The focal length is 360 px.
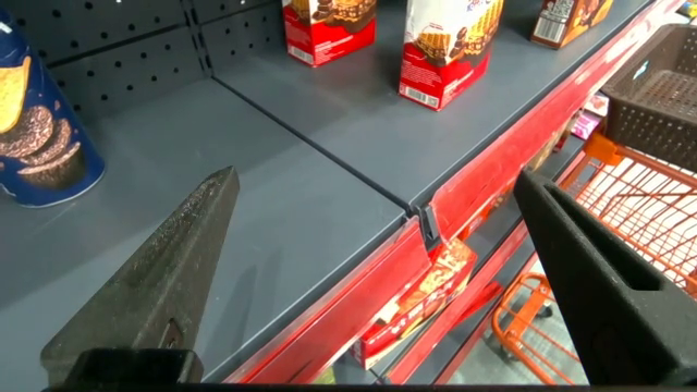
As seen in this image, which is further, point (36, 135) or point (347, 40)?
point (347, 40)

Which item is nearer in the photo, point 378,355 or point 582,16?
point 582,16

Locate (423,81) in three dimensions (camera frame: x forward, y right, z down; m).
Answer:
(0.330, 0.070, -0.111)

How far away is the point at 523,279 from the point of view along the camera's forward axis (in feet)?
3.320

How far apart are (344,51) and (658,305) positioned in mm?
391

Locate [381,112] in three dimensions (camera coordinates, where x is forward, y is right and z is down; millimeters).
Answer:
(335, 32, -83)

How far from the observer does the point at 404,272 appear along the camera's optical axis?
0.261m

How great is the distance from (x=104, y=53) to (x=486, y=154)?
1.141ft

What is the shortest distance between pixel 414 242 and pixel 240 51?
0.297m

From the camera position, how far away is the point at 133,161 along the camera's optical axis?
0.289m

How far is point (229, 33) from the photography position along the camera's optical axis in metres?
0.385

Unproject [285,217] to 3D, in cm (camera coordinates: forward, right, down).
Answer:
(25.3, -4.4, 1.2)

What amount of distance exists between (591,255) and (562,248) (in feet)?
0.035

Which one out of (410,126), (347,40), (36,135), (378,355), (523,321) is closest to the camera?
(36,135)

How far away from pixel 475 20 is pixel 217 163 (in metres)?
0.250

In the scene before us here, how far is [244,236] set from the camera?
0.241m

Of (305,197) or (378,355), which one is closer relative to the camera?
(305,197)

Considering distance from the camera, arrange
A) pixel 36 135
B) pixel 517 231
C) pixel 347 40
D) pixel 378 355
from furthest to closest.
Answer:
1. pixel 517 231
2. pixel 378 355
3. pixel 347 40
4. pixel 36 135

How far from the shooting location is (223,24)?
37.6cm

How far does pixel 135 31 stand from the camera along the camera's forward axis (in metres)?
0.325

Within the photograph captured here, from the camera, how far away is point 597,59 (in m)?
0.411

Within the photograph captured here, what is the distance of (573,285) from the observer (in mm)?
91

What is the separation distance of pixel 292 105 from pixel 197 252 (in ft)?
0.893
